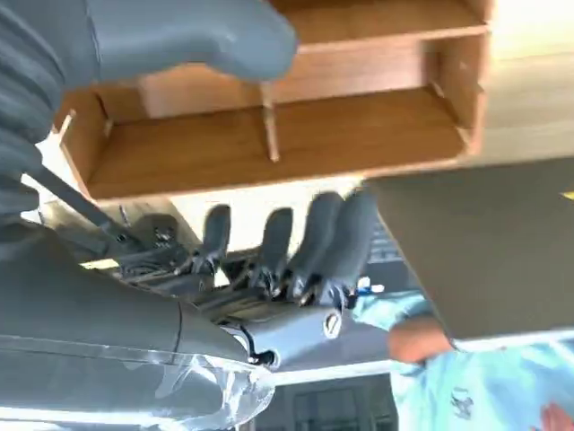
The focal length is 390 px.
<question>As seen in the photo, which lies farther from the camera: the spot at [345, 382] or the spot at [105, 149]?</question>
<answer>The spot at [345, 382]</answer>
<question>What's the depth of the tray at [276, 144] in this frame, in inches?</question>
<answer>Roughly 8.0 inches</answer>
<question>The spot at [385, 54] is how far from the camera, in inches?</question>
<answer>Roughly 8.7 inches</answer>
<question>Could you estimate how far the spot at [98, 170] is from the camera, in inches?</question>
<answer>Roughly 8.5 inches</answer>
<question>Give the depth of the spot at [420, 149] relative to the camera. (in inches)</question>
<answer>Roughly 8.1 inches</answer>
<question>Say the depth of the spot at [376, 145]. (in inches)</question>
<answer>Roughly 8.2 inches</answer>
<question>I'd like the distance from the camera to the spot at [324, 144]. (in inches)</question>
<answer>Roughly 8.4 inches</answer>
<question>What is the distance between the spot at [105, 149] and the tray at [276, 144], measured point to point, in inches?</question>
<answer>Roughly 4.0 inches</answer>
